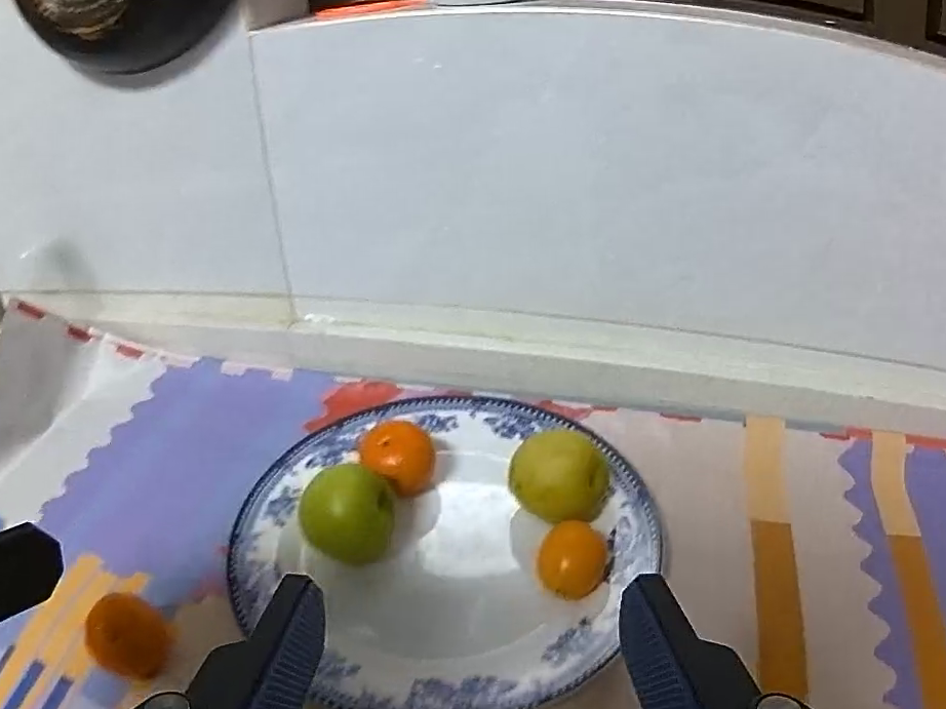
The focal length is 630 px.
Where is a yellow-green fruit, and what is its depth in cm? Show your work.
Pixel: (556, 471)
Endpoints: (508, 478), (608, 472)
Apparent span = sqrt((608 - 508)^2 + (478 - 472)^2) = 100 px
Physical span ≈ 4.9 cm
Distance = focal length * physical span / apparent span = 630 * 4.9 / 100 = 30.9 cm
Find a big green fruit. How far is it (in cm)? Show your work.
Pixel: (346, 513)
Endpoints: (304, 490), (391, 533)
Apparent span = sqrt((391 - 304)^2 + (533 - 490)^2) = 97 px
Physical span ≈ 4.6 cm
Distance = focal length * physical span / apparent span = 630 * 4.6 / 97 = 29.9 cm
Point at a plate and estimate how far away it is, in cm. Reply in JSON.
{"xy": [448, 633], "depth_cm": 26.9}
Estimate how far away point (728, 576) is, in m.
0.287
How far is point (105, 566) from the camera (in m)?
0.303
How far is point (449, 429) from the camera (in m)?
0.375
